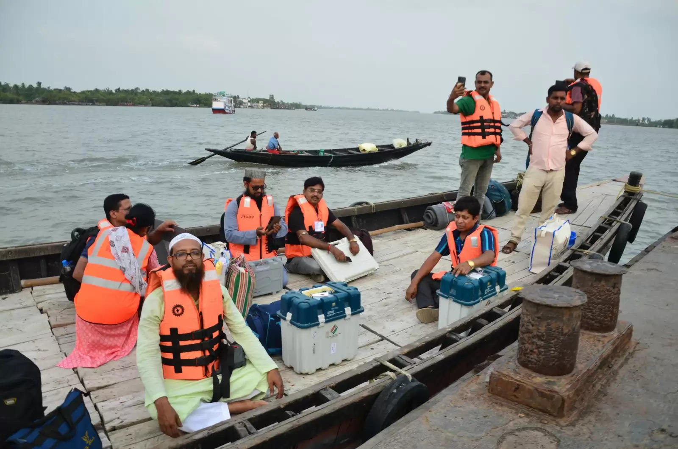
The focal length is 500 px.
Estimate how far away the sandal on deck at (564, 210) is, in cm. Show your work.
Edges: (558, 206), (575, 212)
Physical size: about 28.8 cm
Apparent size = sqrt((575 - 558)^2 + (212 - 206)^2) = 18 px
Distance = focal length * physical size / apparent size = 500 * 28.8 / 18 = 800.0 cm
